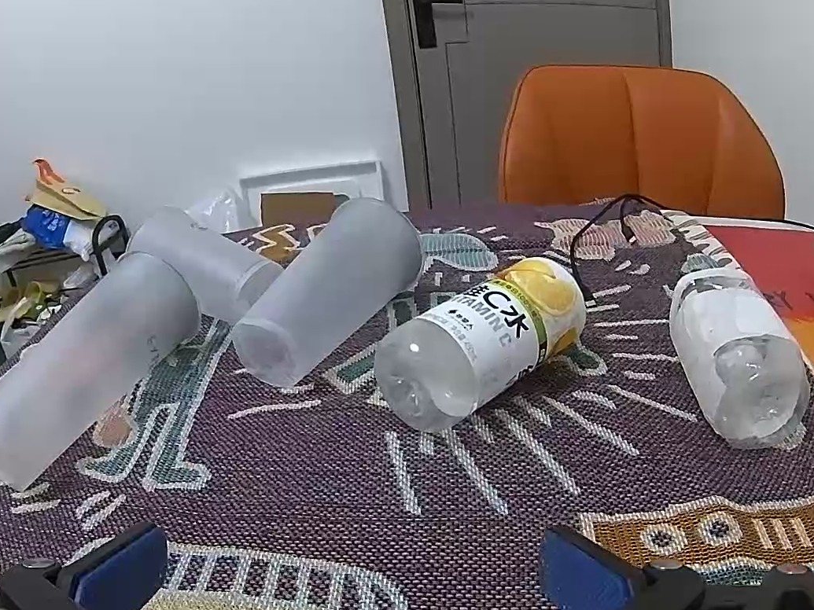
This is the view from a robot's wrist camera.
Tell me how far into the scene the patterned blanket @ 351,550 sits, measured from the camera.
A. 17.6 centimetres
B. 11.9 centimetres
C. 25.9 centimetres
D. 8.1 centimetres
C. 25.9 centimetres

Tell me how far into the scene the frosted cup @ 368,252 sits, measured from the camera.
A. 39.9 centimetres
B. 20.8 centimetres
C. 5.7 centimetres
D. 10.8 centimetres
A. 39.9 centimetres

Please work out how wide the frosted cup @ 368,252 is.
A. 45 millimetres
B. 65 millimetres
B. 65 millimetres

